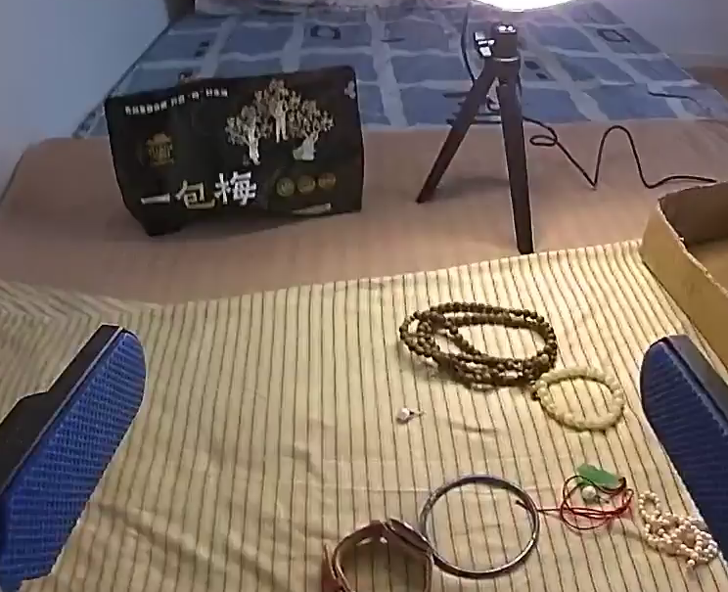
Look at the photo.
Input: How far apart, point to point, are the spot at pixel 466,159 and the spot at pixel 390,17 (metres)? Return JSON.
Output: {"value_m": 0.63}
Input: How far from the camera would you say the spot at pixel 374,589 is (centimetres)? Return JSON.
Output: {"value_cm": 32}
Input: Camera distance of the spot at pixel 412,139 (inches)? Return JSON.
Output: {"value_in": 28}
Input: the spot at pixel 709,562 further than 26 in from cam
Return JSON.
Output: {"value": false}
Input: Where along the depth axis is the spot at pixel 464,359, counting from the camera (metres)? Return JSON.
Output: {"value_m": 0.44}
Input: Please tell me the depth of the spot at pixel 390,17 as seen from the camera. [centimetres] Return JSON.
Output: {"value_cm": 114}
